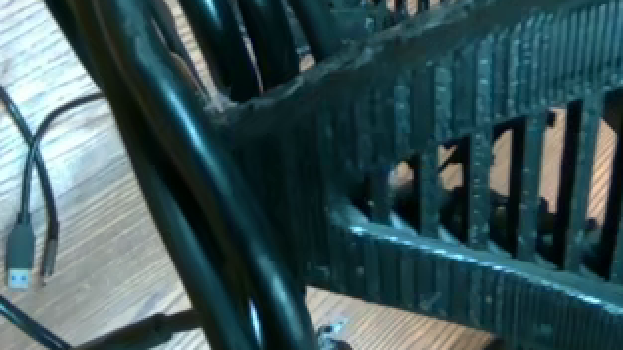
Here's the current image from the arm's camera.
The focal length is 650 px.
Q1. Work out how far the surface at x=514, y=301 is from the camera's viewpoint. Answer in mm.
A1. 68mm, roughly.

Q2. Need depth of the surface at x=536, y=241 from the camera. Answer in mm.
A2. Roughly 69mm.

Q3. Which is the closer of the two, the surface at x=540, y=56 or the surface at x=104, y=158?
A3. It looks like the surface at x=540, y=56 is nearer.

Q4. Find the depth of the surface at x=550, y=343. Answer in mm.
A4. I'd say 70mm.

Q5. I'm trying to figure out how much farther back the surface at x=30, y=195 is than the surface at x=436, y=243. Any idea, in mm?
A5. 349mm behind.

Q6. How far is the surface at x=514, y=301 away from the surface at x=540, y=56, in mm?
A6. Just about 27mm.

